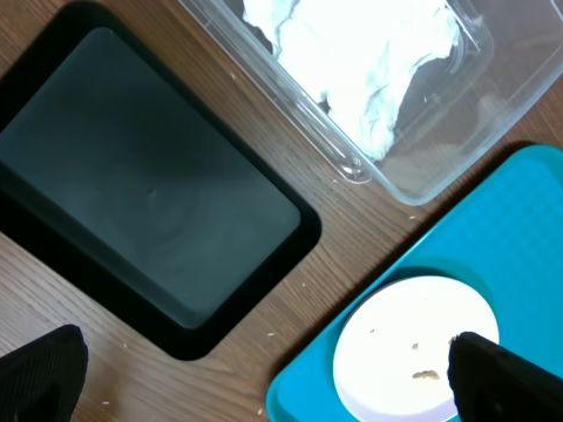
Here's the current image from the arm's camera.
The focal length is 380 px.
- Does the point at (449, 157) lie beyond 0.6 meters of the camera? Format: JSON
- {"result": false}
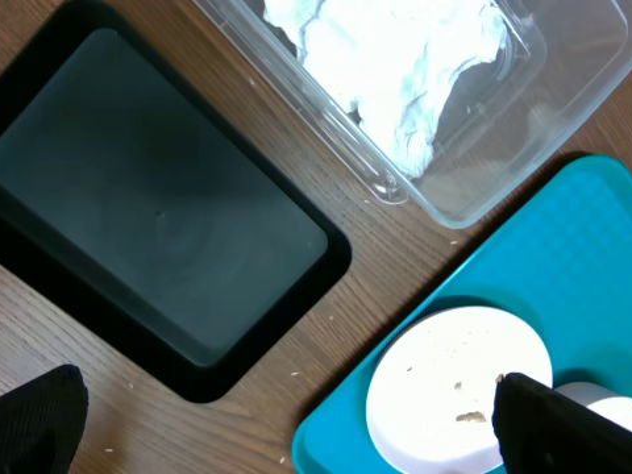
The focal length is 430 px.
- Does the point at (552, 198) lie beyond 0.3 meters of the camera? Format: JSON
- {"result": true}
